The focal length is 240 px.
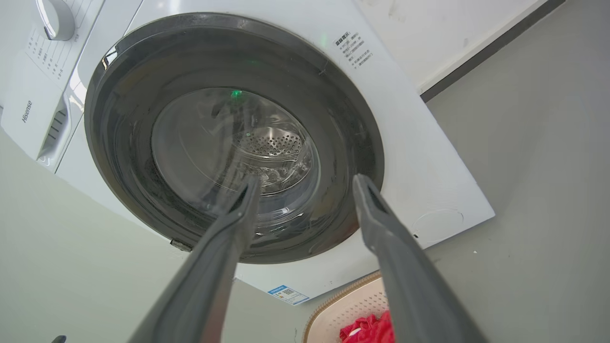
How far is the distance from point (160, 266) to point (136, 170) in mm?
980

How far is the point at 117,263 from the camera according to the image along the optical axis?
1.100 meters

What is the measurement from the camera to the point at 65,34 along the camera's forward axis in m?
0.332

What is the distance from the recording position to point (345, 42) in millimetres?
303

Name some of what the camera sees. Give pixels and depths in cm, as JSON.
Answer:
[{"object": "basket", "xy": [352, 305], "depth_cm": 51.4}]

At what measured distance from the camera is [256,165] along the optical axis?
48.2 cm

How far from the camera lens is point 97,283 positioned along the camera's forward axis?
107.0 cm

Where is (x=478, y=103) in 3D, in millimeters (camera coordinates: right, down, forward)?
(571, -215, 748)

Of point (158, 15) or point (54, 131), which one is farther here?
point (54, 131)

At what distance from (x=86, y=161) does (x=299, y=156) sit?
0.402 m

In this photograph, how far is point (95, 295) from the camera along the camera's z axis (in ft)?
3.477

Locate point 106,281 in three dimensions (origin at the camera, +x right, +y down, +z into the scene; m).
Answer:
(-0.938, 0.538, 1.085)

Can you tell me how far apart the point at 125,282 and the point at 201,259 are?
142.6 centimetres

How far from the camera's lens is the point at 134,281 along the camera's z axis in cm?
112.4

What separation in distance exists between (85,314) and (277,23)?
1474 mm

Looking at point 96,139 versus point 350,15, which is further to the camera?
point 96,139

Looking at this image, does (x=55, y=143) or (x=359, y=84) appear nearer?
(x=359, y=84)

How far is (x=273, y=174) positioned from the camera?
49.2cm
